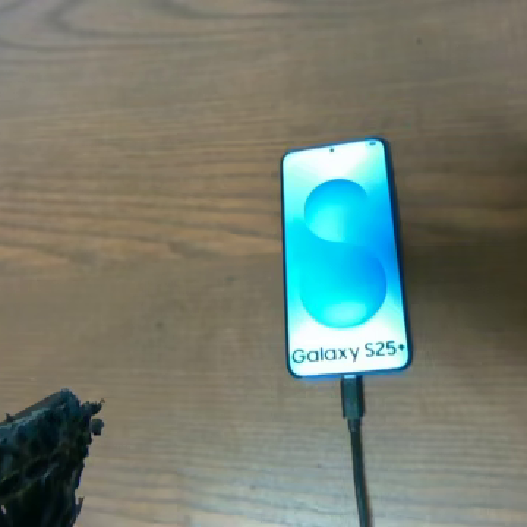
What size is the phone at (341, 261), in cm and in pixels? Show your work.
Actual size ≈ 15.5 cm
Endpoints: (332, 145), (351, 373)
Size in the image = √((351 − 332)² + (373 − 145)²) = 229 px
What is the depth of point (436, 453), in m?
0.264
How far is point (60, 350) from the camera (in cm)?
32.8
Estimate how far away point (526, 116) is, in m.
0.321
